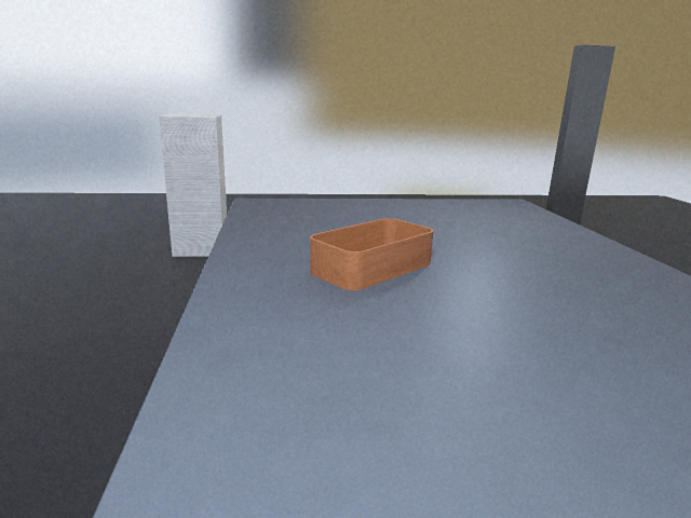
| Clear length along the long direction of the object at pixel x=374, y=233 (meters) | 0.206 |
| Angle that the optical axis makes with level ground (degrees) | 19 |
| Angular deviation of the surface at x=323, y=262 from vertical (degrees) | 0 |
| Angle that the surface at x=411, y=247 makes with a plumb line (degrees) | 0 |
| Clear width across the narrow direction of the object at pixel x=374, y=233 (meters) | 0.110 |
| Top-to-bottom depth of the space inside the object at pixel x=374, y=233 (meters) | 0.059 |
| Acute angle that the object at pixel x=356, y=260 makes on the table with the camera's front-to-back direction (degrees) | 46 |
